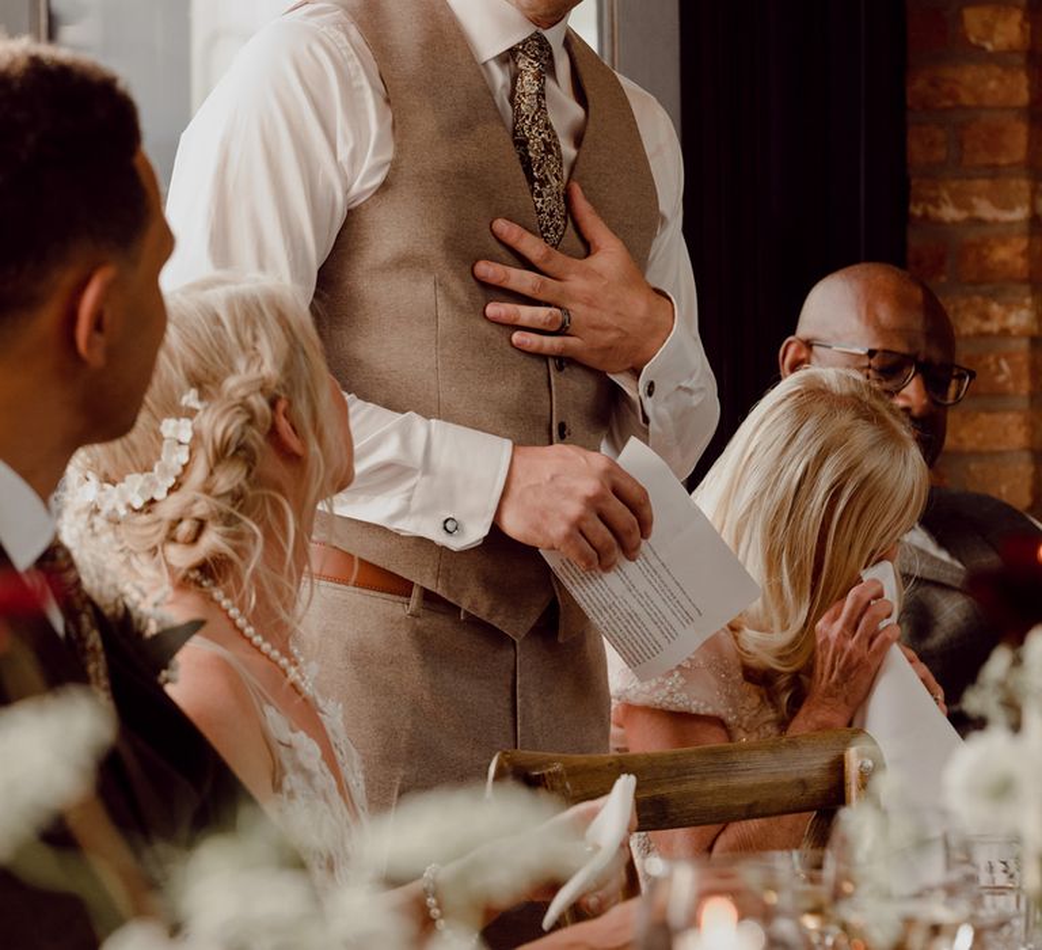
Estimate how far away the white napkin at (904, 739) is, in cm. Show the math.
Edges: (885, 561), (937, 881)
Real size: about 32.2 cm
Size in the image = sqrt((937 - 885)^2 + (881 - 561)^2) = 324 px
Focal length: about 2730 px
Distance = focal length * real size / size in the image = 2730 * 32.2 / 324 = 271.3 cm
